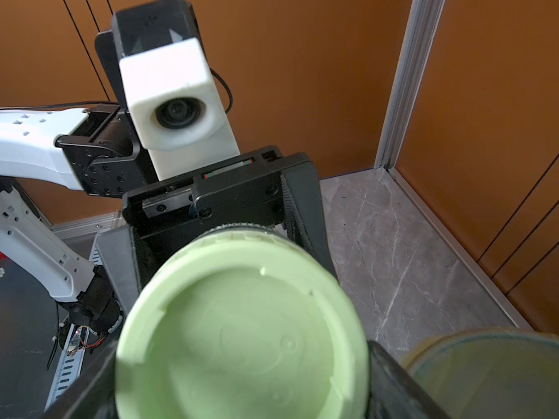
How far is it, along the gripper's heading, from the fingertips to the yellow bag at column 527, row 387? Round it. Still 9cm.
State the lateral offset of the yellow bag at column 527, row 387 with respect to the gripper tips. Round it. From here, 26cm to the right.
In the robot's wrist image, does the tool tip move up or down to aim at the yellow bag at column 527, row 387? Move down in the image.
